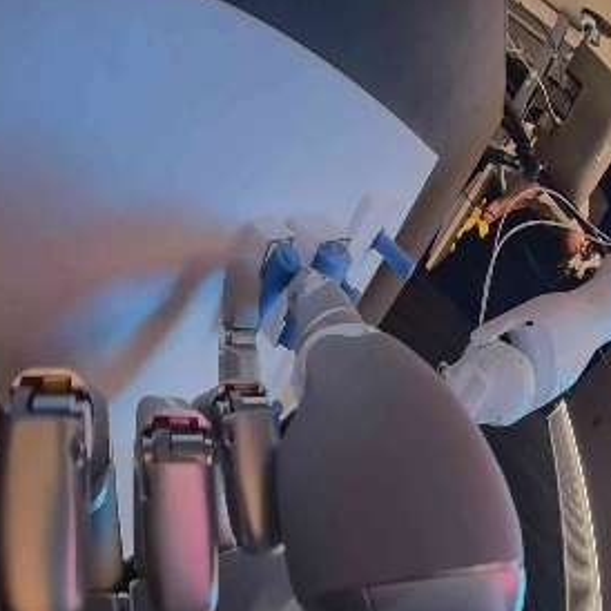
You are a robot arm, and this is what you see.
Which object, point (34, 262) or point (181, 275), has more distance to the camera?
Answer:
point (181, 275)
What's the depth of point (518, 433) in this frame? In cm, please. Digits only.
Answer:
205.6
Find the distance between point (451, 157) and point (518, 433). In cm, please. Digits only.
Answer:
249.9
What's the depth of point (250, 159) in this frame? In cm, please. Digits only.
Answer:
11.2
